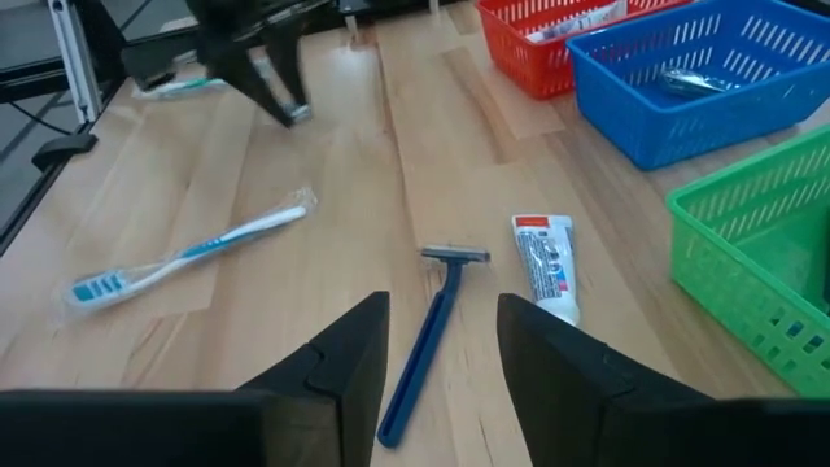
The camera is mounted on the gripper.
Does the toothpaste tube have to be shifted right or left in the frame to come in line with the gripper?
Left.

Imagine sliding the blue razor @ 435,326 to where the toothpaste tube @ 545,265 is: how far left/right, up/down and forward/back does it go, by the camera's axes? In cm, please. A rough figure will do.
Right: 6 centimeters; up: 3 centimeters; forward: 0 centimeters.

